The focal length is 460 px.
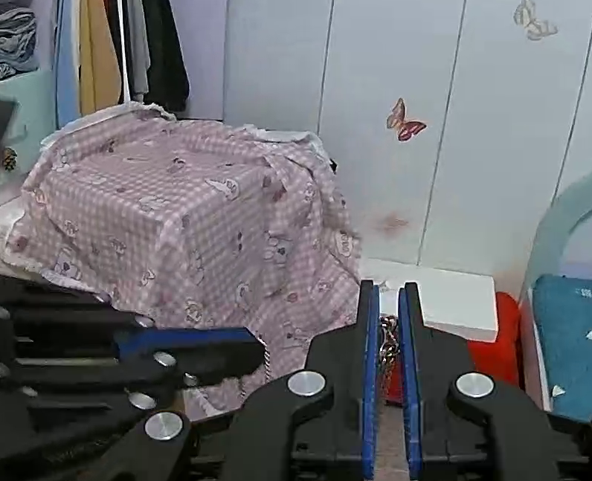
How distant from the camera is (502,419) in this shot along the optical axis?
6.8cm

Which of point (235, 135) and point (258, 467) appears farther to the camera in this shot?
point (235, 135)

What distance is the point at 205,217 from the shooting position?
3.020 feet

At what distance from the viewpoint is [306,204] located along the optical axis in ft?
3.92

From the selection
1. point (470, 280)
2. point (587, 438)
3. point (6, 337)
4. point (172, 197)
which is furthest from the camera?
point (470, 280)

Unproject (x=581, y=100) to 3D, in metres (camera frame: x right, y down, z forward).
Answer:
(0.837, -0.403, 1.121)

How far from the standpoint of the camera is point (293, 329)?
1.31m

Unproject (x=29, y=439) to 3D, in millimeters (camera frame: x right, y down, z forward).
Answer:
(-69, 51, 93)

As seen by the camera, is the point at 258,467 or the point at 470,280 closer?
the point at 258,467

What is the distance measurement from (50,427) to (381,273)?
1.43 metres

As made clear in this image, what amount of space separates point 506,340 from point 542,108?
71.5 cm

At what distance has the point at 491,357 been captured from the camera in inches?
48.23

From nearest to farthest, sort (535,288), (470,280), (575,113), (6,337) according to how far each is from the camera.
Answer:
(6,337)
(575,113)
(535,288)
(470,280)

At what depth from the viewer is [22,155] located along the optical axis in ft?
3.22

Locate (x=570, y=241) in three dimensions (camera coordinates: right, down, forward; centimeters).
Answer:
(88.6, 2.3, 131.1)

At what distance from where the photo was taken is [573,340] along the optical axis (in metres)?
1.10

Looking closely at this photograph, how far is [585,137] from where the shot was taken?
116.4 centimetres

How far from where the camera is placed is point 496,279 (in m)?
1.48

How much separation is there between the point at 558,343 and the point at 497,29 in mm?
920

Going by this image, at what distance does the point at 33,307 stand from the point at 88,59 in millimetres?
1088

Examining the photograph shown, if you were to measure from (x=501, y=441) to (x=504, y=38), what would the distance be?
1.35 metres

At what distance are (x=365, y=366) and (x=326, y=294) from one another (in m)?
1.23

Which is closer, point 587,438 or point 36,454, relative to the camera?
point 587,438
